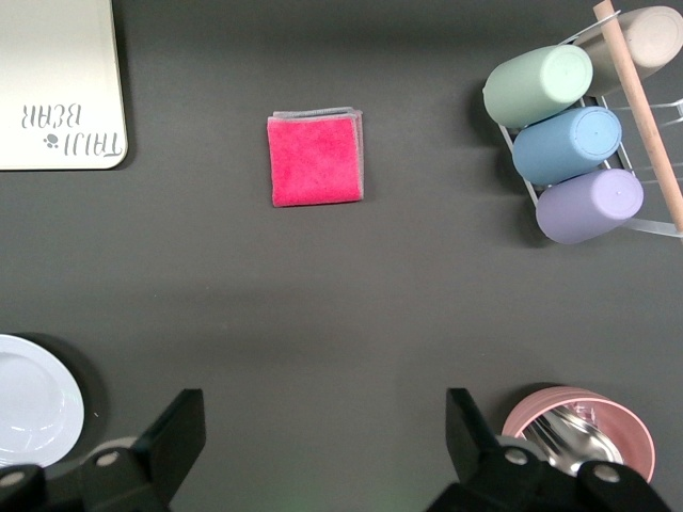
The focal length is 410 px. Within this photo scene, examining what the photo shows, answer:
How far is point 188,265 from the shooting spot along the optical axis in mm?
591

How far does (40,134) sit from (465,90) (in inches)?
22.62

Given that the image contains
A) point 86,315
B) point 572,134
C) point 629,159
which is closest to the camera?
point 572,134

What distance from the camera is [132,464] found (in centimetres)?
10.4

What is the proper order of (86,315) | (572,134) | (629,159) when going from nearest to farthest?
(572,134), (629,159), (86,315)

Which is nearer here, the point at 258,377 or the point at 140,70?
the point at 140,70

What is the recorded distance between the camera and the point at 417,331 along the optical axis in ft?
1.967

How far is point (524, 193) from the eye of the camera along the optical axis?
1.831 ft

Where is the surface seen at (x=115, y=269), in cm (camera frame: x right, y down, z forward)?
(-33.2, 1.7, 59.5)

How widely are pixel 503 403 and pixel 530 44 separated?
0.501 meters

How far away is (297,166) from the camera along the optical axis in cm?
54.1

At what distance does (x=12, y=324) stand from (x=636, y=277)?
0.919 m

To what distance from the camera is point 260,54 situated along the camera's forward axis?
53.2 centimetres

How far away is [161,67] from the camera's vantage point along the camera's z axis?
53.9 centimetres

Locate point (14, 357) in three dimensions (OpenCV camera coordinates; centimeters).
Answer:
(-49.6, 15.1, 61.3)

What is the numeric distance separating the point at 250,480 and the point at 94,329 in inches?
13.34

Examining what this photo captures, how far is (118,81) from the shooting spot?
21.28 inches

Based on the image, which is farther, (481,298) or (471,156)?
(481,298)

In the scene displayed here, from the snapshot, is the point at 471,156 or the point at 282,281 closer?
the point at 471,156

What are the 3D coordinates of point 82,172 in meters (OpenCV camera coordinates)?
(-0.364, -0.118, 0.568)

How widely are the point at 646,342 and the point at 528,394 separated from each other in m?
0.183

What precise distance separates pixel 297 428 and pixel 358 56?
0.542 m

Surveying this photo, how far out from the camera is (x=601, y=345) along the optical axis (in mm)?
597
